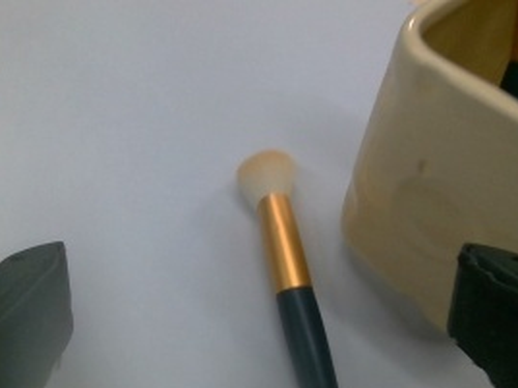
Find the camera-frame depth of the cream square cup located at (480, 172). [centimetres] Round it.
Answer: About 11 cm
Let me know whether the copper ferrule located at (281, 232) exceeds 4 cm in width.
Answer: No
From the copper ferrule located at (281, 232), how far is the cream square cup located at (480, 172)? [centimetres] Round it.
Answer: About 9 cm
